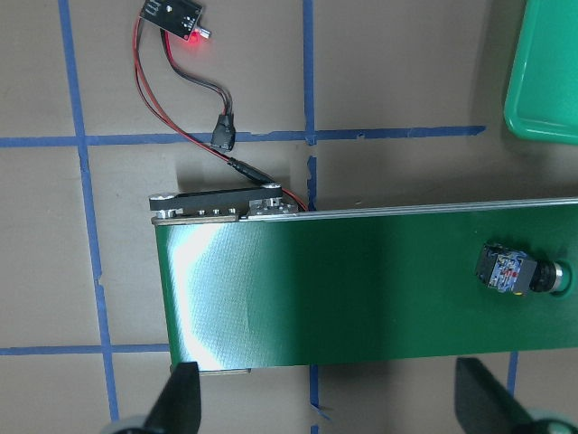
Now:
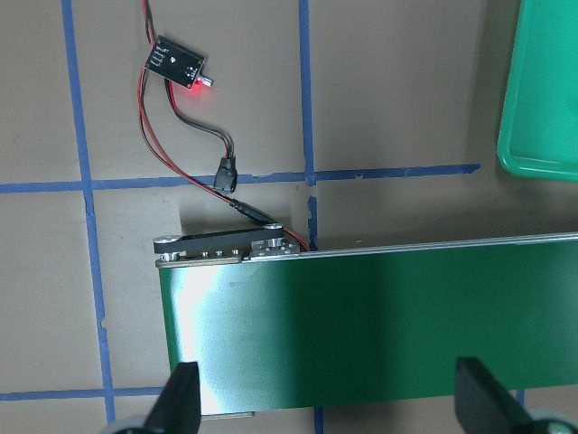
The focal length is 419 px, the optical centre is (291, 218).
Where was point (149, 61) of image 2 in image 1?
[144, 10]
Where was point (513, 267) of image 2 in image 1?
[514, 230]
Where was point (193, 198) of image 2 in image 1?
[190, 156]
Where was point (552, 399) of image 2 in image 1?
[544, 362]
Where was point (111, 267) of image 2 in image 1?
[107, 225]
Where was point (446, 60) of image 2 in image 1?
[455, 14]
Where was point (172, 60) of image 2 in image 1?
[169, 9]
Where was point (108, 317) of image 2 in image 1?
[105, 275]
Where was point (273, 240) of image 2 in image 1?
[271, 200]
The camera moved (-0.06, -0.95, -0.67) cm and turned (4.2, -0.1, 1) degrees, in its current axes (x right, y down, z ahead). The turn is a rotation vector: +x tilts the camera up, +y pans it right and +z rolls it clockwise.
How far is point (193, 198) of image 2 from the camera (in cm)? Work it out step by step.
Same point in image 1: (190, 156)
Lens distortion: small
With the camera's turn undone = (190, 156) rotated by (-4.2, 0.1, -1) degrees = (191, 189)
Shift in y = 189 - 198 = -9 px, too small to triangulate
Depth ~ 45.2 cm
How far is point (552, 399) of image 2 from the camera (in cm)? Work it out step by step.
Same point in image 1: (544, 362)
Lens distortion: small
With the camera's turn undone = (544, 362) rotated by (-4.2, 0.1, -1) degrees = (555, 393)
Shift in y = 393 - 399 = -6 px, too small to triangulate
Depth ~ 49.6 cm
